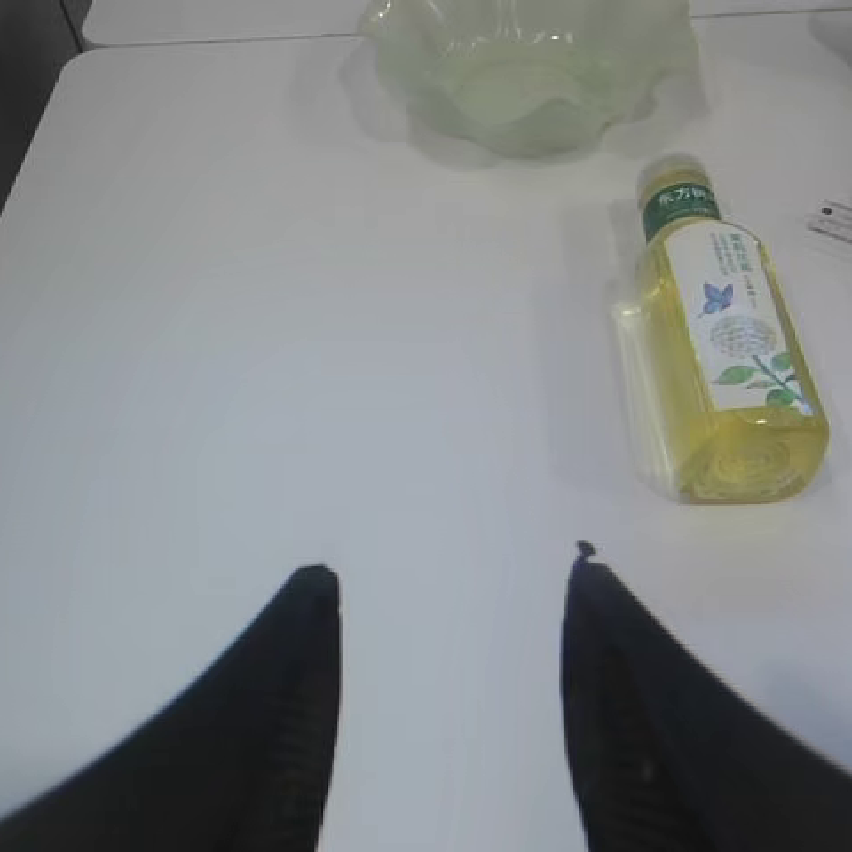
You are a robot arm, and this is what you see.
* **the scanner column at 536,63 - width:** no scanner column visible
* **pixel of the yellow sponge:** no yellow sponge visible
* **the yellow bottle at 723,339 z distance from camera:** 38.9 cm
